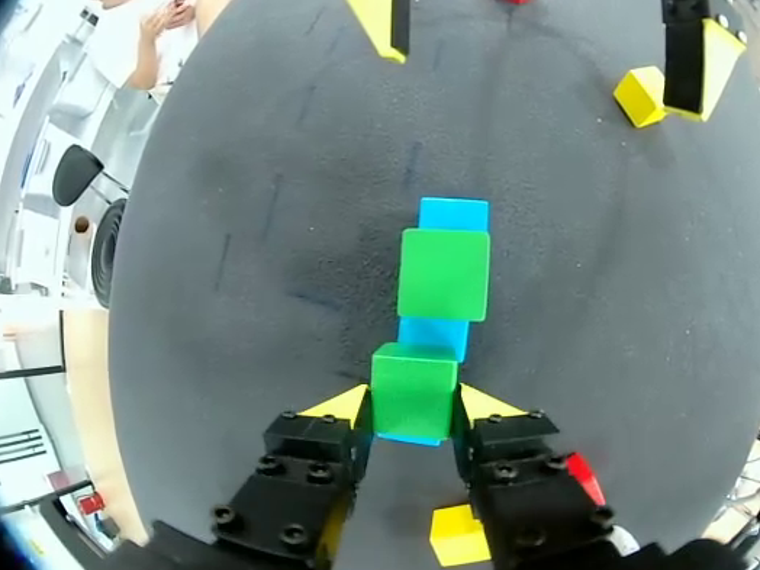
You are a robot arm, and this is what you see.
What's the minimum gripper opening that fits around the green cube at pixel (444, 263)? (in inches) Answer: roughly 1.2 inches
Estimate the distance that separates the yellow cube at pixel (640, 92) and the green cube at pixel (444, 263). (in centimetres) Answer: The distance is about 17.3 centimetres.
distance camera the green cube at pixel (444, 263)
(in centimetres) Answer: About 10.5 centimetres.
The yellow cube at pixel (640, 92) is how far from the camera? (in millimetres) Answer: Somewhere near 125 millimetres.
